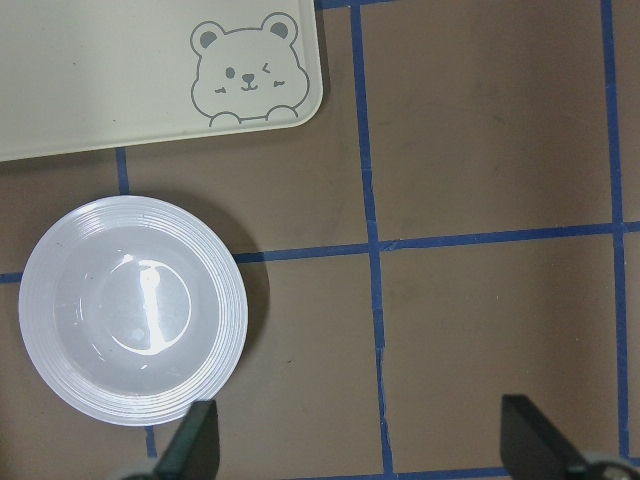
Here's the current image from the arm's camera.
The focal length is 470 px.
Prompt: How far does the hand have to reach forward to get level with the white round plate located at x=134, y=297? Use cm.
Response: ~31.3 cm.

Prompt: The white round plate located at x=134, y=297: left or right of the hand?
Response: Left.

